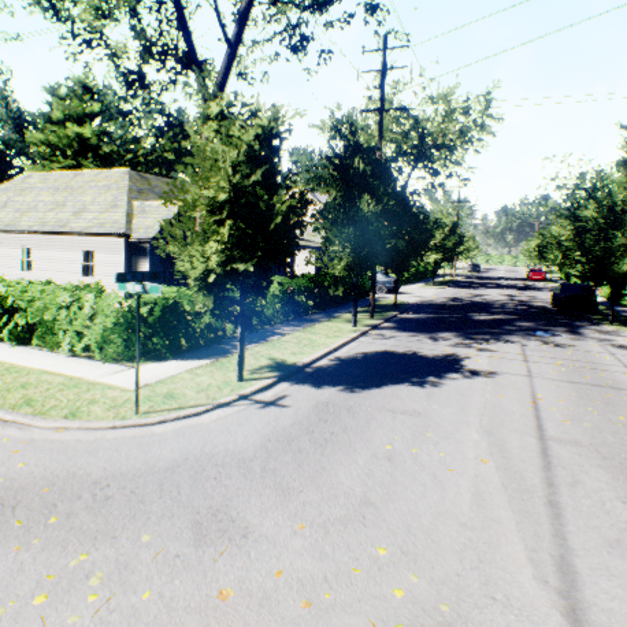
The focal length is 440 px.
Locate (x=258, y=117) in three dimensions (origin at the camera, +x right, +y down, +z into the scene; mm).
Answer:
(-1211, -4323, 9262)

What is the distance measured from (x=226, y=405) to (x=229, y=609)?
15.7ft

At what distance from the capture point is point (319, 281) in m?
22.6

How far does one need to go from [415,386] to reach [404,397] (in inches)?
34.7

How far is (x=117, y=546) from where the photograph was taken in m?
4.67

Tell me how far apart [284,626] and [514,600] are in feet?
6.79

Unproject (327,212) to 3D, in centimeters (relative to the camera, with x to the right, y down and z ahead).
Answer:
(55, -382, 1618)

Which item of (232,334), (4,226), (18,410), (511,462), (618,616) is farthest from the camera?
(4,226)

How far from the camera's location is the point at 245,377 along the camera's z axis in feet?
33.4

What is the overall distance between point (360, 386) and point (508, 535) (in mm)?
5282

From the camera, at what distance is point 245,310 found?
918 centimetres

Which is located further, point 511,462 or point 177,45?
point 177,45

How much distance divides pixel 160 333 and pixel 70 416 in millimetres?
3730

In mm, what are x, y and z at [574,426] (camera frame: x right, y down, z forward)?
(4816, 2050, 8243)

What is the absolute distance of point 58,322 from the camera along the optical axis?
37.2 feet

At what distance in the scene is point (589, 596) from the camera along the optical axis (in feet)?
13.9

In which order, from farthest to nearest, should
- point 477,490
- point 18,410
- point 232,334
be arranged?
point 232,334 → point 18,410 → point 477,490

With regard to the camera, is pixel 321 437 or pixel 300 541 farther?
pixel 321 437

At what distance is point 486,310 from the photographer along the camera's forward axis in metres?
24.5

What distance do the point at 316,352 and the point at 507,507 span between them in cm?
765

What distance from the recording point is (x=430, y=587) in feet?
14.0

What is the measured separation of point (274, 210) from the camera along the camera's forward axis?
8.43 metres

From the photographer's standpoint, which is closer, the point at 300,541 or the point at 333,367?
the point at 300,541
